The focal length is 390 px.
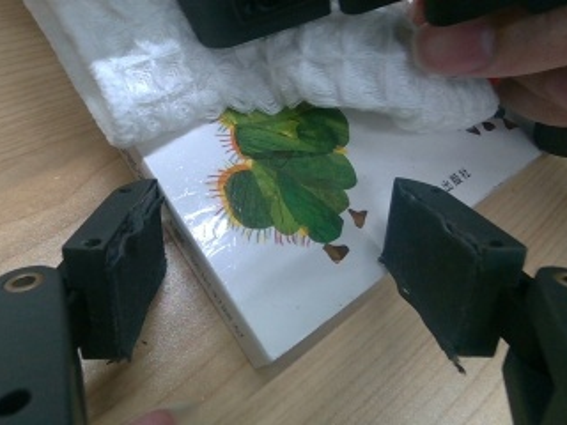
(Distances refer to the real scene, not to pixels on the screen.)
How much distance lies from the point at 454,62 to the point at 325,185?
0.046m

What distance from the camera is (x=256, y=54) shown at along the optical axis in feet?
0.374

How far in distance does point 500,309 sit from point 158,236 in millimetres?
76

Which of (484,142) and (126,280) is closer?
(126,280)

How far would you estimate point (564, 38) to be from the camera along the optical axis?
9.0 cm

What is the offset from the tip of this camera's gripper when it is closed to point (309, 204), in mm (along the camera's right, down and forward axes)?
(12, 2, 7)

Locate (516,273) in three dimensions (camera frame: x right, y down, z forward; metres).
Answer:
(0.040, 0.011, 0.070)

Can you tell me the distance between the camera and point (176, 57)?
0.105 metres

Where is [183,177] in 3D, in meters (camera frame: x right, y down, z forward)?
(-0.028, -0.010, 0.105)

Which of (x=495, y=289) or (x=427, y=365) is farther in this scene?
(x=427, y=365)

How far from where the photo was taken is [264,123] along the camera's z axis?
0.401ft

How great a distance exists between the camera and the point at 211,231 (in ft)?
0.332

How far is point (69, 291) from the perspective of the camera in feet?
0.211

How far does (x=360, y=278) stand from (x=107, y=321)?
2.72 inches

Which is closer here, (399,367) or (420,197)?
(420,197)

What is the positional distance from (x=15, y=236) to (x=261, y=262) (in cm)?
6.7

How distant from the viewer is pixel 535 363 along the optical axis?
0.212ft

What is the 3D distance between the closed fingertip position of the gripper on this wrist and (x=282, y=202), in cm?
0.6

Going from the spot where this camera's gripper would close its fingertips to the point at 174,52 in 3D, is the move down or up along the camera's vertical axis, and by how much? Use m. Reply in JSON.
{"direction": "up", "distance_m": 0.040}

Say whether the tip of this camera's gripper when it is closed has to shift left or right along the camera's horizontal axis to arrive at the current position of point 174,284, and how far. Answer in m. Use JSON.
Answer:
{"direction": "left", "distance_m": 0.026}

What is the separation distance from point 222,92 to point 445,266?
0.252ft

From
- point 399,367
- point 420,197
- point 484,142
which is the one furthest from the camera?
point 484,142

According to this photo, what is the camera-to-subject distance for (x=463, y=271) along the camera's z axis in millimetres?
74

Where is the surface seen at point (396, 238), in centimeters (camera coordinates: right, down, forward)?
(2.7, 0.6, 9.7)

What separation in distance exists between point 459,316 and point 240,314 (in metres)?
0.049

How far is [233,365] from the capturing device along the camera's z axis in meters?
0.101

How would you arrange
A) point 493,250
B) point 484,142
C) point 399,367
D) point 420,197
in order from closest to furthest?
point 493,250 < point 420,197 < point 399,367 < point 484,142
